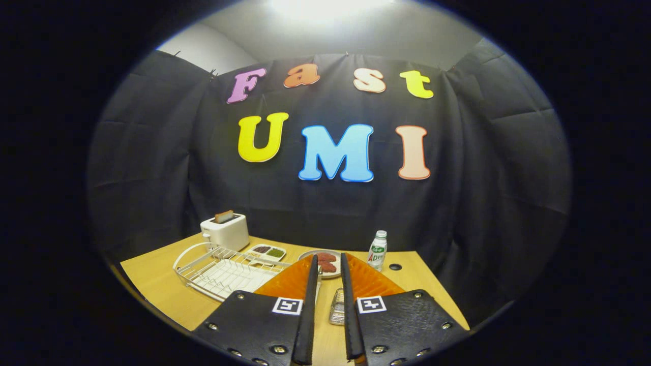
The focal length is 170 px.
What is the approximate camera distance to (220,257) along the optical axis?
0.50 meters

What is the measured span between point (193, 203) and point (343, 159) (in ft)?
3.30

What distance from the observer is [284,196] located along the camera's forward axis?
2.583 feet

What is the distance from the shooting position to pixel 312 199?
774 mm

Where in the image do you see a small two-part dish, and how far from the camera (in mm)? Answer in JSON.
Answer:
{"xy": [267, 251], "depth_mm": 642}

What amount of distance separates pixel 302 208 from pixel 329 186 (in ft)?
0.58

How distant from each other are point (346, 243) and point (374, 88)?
932mm

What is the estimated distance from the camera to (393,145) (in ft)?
2.36

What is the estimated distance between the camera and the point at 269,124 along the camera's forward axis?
0.77 metres

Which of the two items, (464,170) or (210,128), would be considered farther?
(210,128)

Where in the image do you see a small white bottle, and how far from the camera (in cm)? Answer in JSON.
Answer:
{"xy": [377, 250], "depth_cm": 50.8}

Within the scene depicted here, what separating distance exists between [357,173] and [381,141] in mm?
210

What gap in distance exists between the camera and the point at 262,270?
1.626 feet

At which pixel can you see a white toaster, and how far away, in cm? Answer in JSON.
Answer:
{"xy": [225, 232], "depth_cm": 54.8}

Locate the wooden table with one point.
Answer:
(158, 284)

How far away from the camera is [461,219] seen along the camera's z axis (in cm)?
67.8

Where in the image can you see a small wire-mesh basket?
(336, 306)

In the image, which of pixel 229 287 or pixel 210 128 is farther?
pixel 210 128

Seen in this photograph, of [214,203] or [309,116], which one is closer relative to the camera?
[309,116]

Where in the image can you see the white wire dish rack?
(223, 272)

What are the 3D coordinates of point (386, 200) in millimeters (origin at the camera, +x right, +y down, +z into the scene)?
(256, 58, 738)

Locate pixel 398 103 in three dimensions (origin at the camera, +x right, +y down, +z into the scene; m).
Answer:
(0.350, -0.510, 0.701)

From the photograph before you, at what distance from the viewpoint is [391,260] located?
2.112 ft
